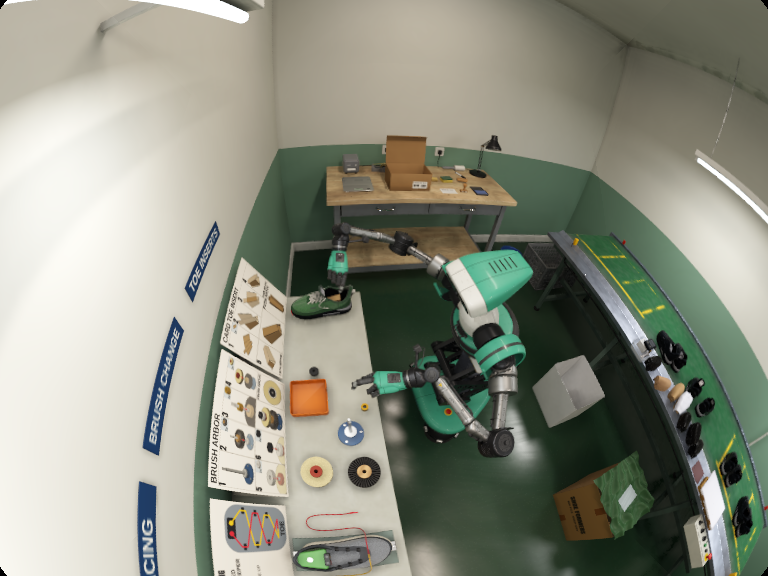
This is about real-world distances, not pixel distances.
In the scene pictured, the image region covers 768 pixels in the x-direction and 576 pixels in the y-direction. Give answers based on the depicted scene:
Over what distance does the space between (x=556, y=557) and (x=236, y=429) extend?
2.035 m

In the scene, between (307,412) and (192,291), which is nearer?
(192,291)

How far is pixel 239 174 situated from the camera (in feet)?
3.753

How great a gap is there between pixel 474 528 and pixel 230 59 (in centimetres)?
271.2

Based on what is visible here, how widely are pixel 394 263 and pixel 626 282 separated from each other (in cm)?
196.3

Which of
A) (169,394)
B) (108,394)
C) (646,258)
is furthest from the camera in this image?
(646,258)

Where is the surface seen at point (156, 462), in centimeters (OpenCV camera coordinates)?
(-47.8, 36.7, 38.5)

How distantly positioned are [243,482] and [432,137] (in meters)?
2.601

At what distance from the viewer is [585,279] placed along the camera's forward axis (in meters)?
1.689

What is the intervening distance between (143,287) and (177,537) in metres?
0.571

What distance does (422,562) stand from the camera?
3.527 ft

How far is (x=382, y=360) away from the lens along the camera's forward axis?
2.049 meters

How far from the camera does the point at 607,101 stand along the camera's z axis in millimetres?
1970

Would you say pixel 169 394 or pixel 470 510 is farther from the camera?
pixel 470 510

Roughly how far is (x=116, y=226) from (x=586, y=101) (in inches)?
140.93

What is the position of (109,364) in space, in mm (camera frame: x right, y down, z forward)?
(-486, 136, 327)

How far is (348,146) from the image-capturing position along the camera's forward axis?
2.189 meters

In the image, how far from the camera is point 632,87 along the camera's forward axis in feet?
5.417

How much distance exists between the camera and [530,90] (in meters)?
1.942

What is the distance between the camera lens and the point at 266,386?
0.888m

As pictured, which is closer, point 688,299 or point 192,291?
point 192,291

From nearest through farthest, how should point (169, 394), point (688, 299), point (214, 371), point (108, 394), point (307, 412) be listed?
point (108, 394), point (169, 394), point (214, 371), point (307, 412), point (688, 299)

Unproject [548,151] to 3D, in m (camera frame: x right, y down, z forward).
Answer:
(1.731, -1.436, 2.428)
